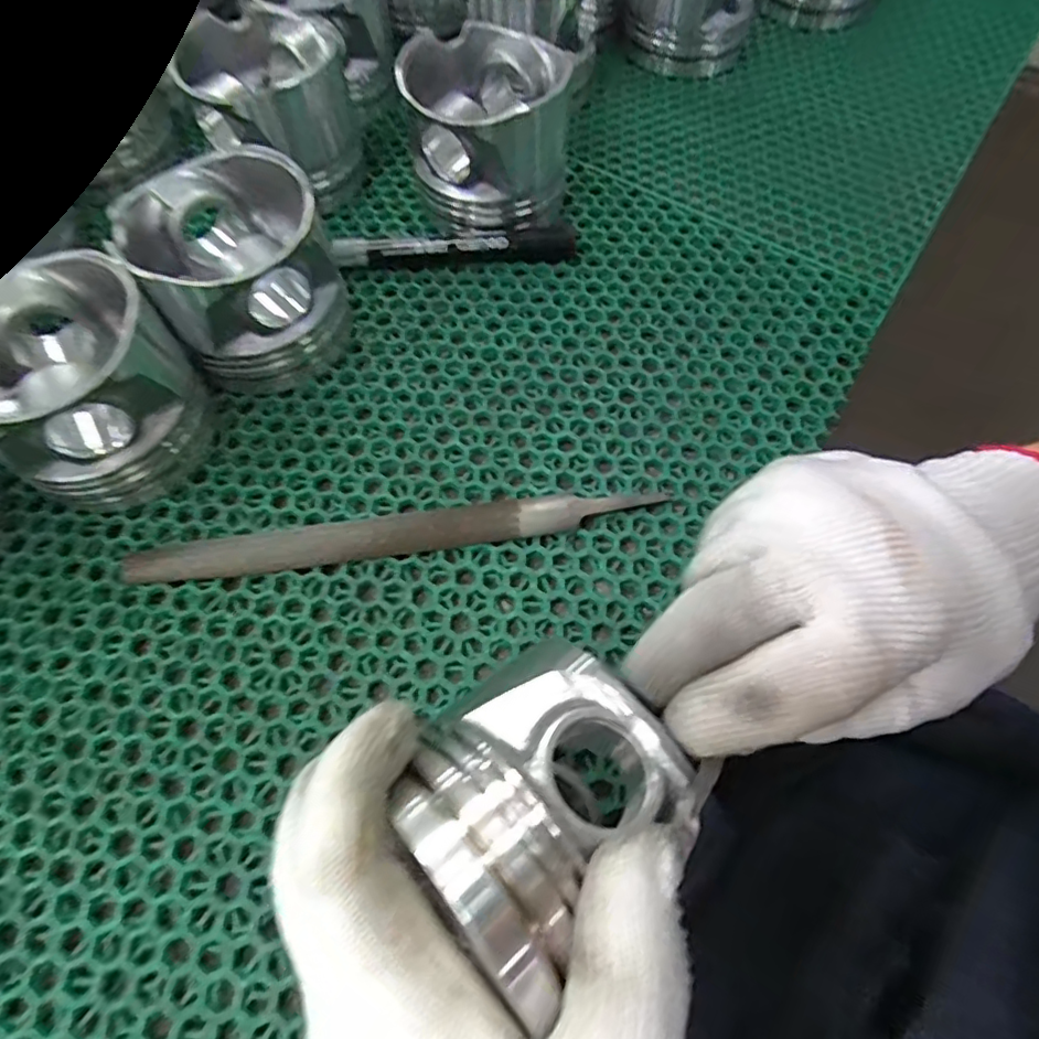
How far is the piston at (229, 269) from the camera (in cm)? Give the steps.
Edge pixels: (180, 163), (293, 388)
Real span ≈ 12.3 cm
Apparent span = √((293 - 180)² + (388 - 163)²) = 252 px
Focal length ≈ 620 px
Distance from the camera = focal length · real span / apparent span = 620 · 12.3 / 252 = 30.3 cm
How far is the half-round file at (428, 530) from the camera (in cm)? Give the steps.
Edge pixels: (121, 572), (667, 499)
Real span ≈ 24.8 cm
Apparent span = √((667 - 121)² + (572 - 499)²) = 551 px
Distance from the camera = focal length · real span / apparent span = 620 · 24.8 / 551 = 27.9 cm
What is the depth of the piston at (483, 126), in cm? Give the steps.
Edge pixels: (480, 22), (480, 233)
Real span ≈ 11.9 cm
Apparent span = 233 - 22 = 211 px
Distance from the camera = focal length · real span / apparent span = 620 · 11.9 / 211 = 35.0 cm
